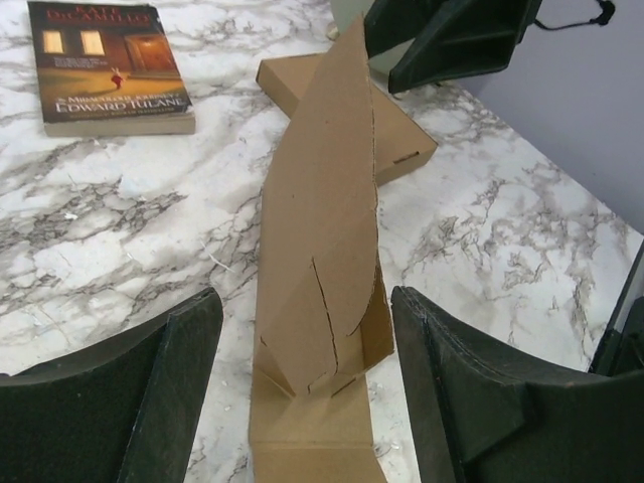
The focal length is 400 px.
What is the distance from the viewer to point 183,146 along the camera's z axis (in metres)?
0.39

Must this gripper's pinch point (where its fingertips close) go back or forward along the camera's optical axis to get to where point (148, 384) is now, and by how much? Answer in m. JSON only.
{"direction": "back", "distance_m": 0.063}

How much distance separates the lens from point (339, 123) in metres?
0.22

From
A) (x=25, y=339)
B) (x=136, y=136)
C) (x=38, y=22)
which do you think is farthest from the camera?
(x=38, y=22)

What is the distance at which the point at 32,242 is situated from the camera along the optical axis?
28.7 centimetres

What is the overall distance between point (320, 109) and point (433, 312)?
0.18 m

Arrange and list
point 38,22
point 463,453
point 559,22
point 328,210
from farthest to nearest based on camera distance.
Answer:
point 559,22
point 38,22
point 328,210
point 463,453

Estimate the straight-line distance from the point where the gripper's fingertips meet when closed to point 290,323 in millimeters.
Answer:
72

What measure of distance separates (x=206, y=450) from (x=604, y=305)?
0.47m

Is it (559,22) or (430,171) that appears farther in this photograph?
(559,22)

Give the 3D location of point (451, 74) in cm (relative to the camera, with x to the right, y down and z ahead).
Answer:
(8.0, -10.9, 24.8)

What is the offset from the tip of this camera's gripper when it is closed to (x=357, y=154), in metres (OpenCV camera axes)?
(0.022, -0.062, 0.035)

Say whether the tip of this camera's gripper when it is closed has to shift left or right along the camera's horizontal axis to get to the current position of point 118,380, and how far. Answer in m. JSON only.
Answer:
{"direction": "left", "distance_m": 0.032}

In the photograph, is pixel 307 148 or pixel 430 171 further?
pixel 430 171

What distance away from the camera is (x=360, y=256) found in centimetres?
16.0

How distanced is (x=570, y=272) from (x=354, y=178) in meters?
0.43

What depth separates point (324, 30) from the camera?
63.7 centimetres

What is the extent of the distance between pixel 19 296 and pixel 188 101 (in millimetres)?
232

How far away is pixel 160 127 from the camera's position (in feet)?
1.25

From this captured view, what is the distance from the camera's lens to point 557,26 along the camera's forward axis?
0.61 meters

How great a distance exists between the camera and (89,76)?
14.92 inches

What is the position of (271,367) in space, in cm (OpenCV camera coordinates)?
(-3.8, 8.5, 27.7)

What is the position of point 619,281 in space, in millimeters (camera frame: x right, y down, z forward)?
(388, 45, 515)

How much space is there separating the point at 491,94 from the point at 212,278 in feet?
2.07

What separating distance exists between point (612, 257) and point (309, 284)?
0.54 m

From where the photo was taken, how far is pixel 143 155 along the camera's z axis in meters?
0.37
